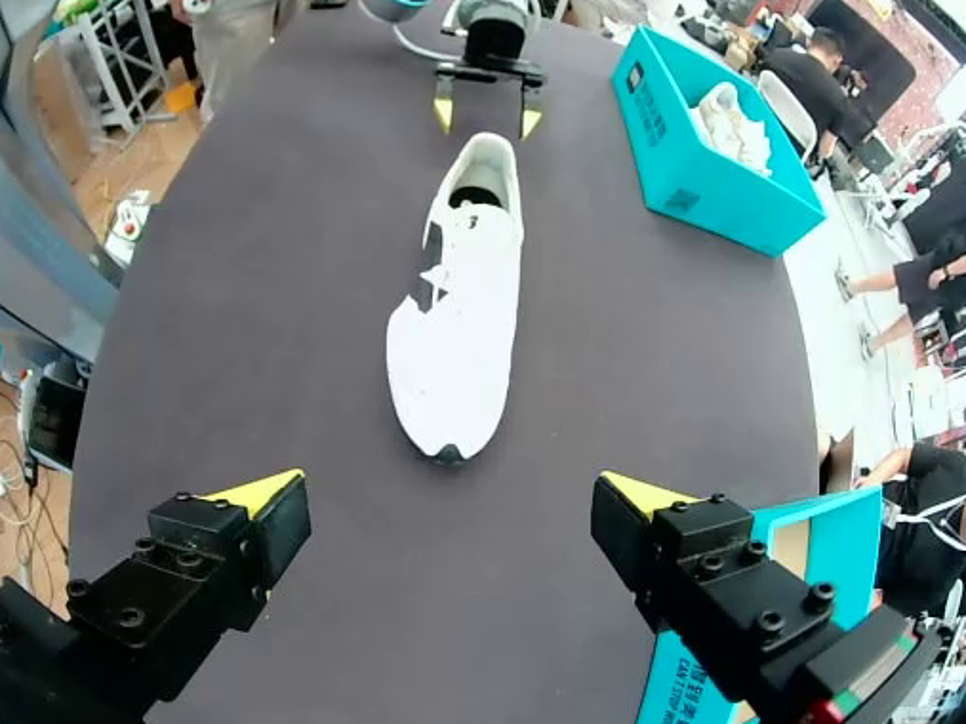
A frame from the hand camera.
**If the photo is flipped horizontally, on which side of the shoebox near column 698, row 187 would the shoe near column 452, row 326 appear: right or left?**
right

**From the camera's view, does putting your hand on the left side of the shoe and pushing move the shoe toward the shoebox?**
yes

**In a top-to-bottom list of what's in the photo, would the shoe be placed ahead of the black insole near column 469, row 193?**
no

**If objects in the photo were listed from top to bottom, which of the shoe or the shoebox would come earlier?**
the shoebox

